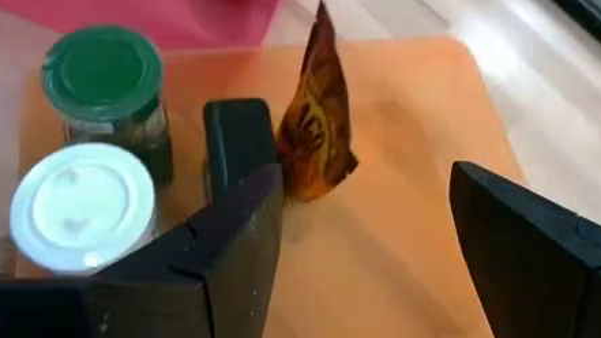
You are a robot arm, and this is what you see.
- Which way should you move, and how far in each direction, so you point directly at the small spice jar at (101,78)?
- Adjust 103 millimeters left and 7 millimeters up.
- How far sideways must you move the gripper to be aligned with the yellow noodle packet?
- Around 22 millimeters left.
- Checking: how far is the small spice jar at (101,78) from my camera right now?
- The small spice jar at (101,78) sits about 173 millimeters away.
- After a 50 millimeters push forward along its pointing axis, is the end effector still shy of the yellow noodle packet? Write 1 for yes and 0 for no.
- 1
